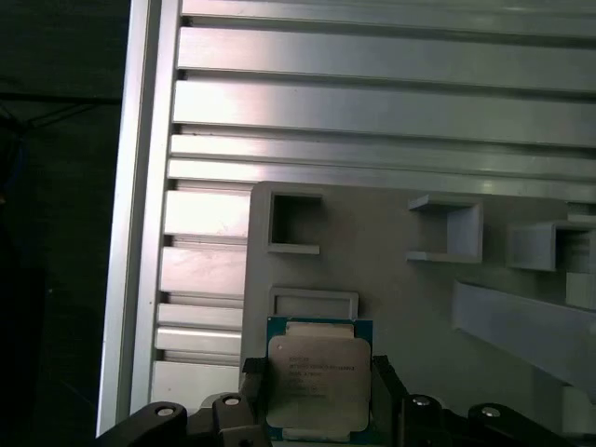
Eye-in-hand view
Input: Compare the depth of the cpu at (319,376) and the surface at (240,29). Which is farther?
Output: The surface at (240,29).
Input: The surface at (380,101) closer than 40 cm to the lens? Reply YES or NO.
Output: YES.
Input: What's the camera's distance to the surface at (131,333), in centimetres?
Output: 25.8 cm.
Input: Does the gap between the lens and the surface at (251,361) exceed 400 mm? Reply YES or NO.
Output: NO.
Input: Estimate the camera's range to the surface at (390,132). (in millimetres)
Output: 261 mm.
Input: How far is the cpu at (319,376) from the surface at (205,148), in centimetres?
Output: 17.7 cm.
